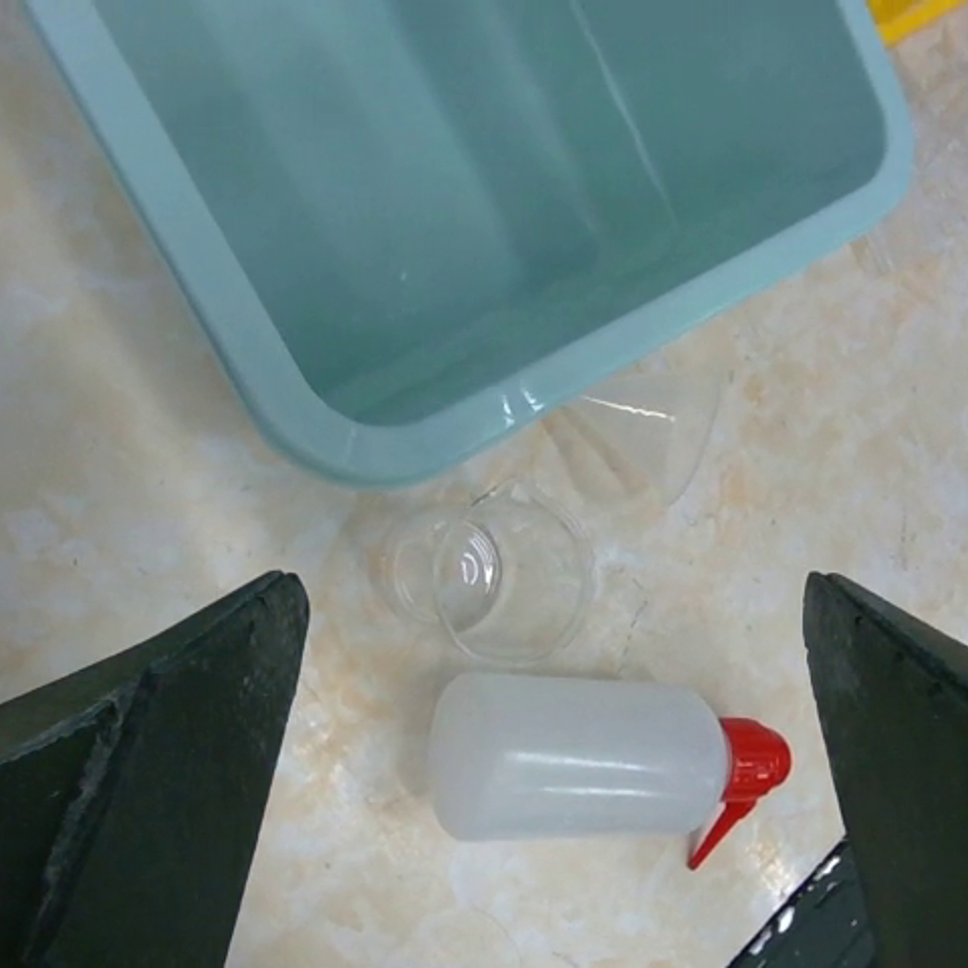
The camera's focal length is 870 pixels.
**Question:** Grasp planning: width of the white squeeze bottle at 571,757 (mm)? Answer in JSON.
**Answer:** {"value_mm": 56}

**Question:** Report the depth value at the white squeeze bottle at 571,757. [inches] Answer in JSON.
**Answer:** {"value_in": 12.1}

